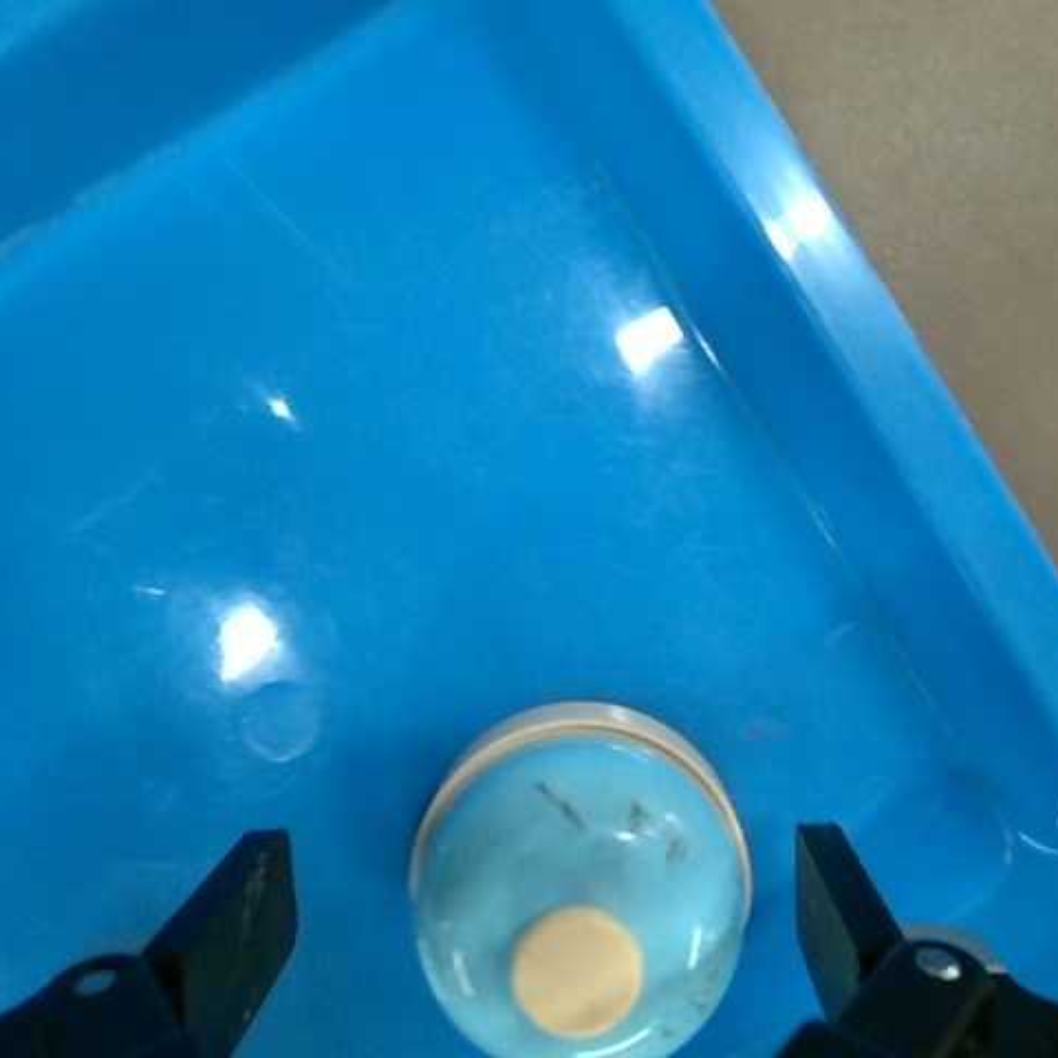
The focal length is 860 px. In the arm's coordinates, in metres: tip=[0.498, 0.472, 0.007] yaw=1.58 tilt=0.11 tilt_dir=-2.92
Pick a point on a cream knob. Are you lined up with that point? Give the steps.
Cream knob: at (578, 975)
Going straight down, the gripper lands at: (543, 843)
Gap right in the picture ~ 0.008 m
Gap up in the picture ~ -0.012 m
Picture right, in the arm's axes = (cos(yaw), sin(yaw)) = (cos(1.58), sin(1.58)) = (-0.009, 1.000)
Picture up, in the arm's axes = (-sin(yaw), cos(yaw)) = (-1.000, -0.009)
Move = gap right * picture right + gap up * picture up = 0.008 * (-0.009, 1.000) + (-0.012) * (-1.000, -0.009) = (0.012, 0.008) m
Target = tip + move = (0.498, 0.472) + (0.012, 0.008) = (0.510, 0.480) m
Distance to move = sqrt(0.012**2 + 0.008**2) = 0.014 m
Lined up (within 0.02 m)? 0.014 < 0.02, so yes
